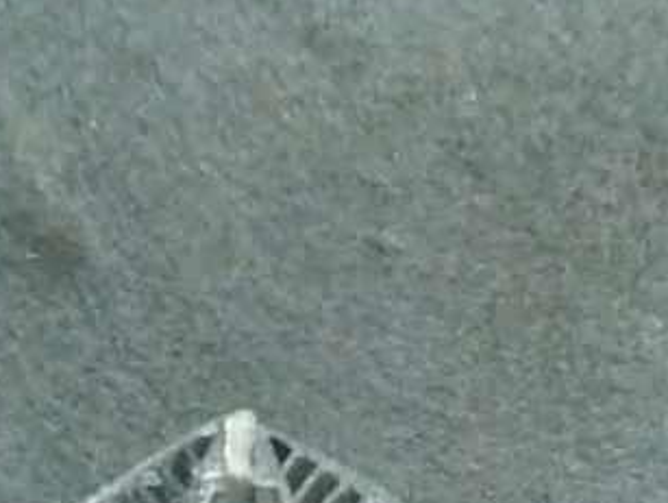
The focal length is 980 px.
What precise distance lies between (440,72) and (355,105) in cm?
1.5

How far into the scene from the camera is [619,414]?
0.15 m

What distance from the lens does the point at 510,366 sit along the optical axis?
152 millimetres

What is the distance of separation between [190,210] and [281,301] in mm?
22

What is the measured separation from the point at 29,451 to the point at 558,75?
10.5 cm

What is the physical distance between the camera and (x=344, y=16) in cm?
17.1

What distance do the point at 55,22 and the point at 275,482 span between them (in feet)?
0.32

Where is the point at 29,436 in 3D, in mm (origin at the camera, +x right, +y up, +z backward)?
(-47, -29, -153)

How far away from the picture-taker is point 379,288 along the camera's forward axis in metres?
0.16

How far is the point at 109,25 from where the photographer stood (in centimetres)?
17.3

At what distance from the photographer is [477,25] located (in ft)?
0.56

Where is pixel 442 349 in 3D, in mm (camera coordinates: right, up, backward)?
(17, -15, -154)

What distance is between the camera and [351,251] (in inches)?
6.26

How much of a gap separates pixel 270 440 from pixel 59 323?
2.00 inches

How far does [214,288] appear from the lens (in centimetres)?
15.8

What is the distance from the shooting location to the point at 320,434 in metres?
0.15

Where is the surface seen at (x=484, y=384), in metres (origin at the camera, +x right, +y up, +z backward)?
(0.023, -0.021, -0.152)

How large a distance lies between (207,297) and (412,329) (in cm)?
3.3
